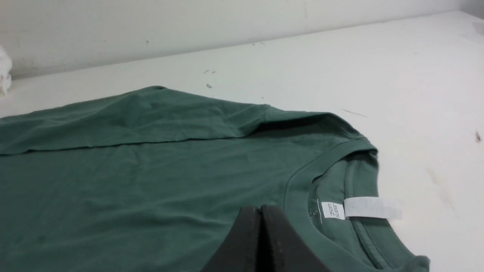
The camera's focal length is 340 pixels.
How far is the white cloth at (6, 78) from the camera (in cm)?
68.0
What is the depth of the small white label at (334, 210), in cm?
29.4
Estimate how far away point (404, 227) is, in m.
0.284
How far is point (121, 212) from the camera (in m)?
0.334
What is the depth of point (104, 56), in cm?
74.4
